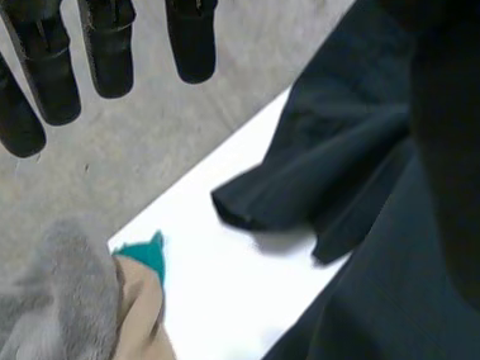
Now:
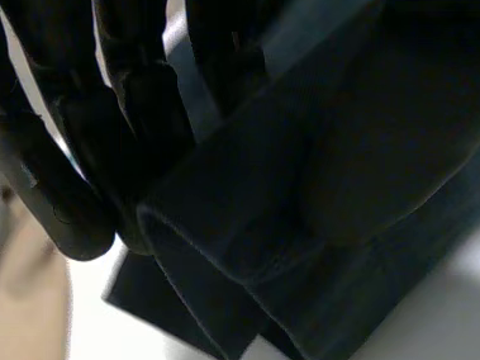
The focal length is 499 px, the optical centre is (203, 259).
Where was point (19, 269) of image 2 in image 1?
[135, 343]
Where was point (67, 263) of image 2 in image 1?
[170, 340]
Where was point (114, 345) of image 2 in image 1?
out of view
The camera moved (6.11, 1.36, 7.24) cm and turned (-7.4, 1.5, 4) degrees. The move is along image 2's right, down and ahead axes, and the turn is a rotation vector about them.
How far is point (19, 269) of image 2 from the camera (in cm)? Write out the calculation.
Match in image 1: (135, 343)
Lens distortion: small
With the camera's turn undone = (135, 343) rotated by (7.4, -1.5, -4) degrees = (126, 283)
Disparity in x = 126 − 19 = 107 px
Pixels from centre = 126 − 203 = -77 px
Depth = (focal length × move right − pixels from centre × move ahead) / disparity = (499 × 6.11 − (-77) × 7.24) / 107 = (3048.89 − (-557.48)) / 107 = 3606.37 / 107 = 33.7 cm
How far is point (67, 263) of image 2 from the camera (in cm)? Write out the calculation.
Match in image 1: (170, 340)
Lens distortion: small
With the camera's turn undone = (170, 340) rotated by (7.4, -1.5, -4) degrees = (161, 278)
Disparity in x = 161 − 67 = 94 px
Pixels from centre = 161 − 203 = -42 px
Depth = (focal length × move right − pixels from centre × move ahead) / disparity = (499 × 6.11 − (-42) × 7.24) / 94 = (3048.89 − (-304.08)) / 94 = 3352.97 / 94 = 35.7 cm
